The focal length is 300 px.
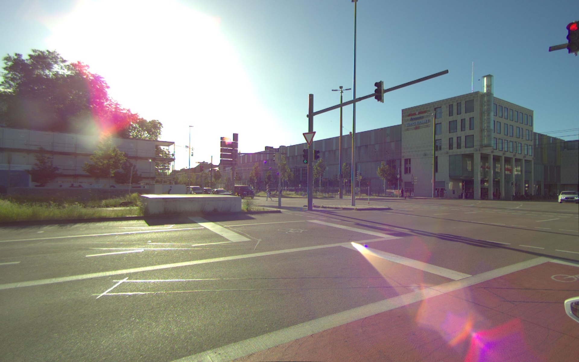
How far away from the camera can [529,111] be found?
74065mm

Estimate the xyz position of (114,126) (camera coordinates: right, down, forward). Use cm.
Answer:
(-2985, -923, 5011)

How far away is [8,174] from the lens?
35.6 m

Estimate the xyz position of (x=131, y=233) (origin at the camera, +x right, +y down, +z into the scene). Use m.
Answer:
(-4.34, 1.30, 8.04)

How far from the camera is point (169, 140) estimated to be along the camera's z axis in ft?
159

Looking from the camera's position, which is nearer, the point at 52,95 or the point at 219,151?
the point at 219,151

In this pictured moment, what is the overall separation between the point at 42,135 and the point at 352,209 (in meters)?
43.1

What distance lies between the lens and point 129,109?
6353cm

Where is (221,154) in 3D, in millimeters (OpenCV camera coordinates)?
(-7765, -3036, 32702)

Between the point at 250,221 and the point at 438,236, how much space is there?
6044 millimetres

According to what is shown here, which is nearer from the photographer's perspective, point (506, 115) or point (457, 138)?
point (457, 138)

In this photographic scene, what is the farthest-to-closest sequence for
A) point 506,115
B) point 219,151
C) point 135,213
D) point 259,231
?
1. point 506,115
2. point 219,151
3. point 135,213
4. point 259,231

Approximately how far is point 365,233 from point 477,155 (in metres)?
63.2

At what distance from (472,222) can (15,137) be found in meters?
49.6

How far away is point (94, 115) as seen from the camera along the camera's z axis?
5318cm

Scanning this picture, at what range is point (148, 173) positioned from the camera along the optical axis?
45644mm

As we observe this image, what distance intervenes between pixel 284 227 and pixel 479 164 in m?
64.9

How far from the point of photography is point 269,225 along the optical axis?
9.68m

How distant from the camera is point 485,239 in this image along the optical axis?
816 centimetres

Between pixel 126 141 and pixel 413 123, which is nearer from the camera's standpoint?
pixel 126 141

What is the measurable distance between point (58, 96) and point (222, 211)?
4921 cm

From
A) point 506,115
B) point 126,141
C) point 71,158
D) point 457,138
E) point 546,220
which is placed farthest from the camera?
point 506,115

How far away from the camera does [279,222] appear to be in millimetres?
10555
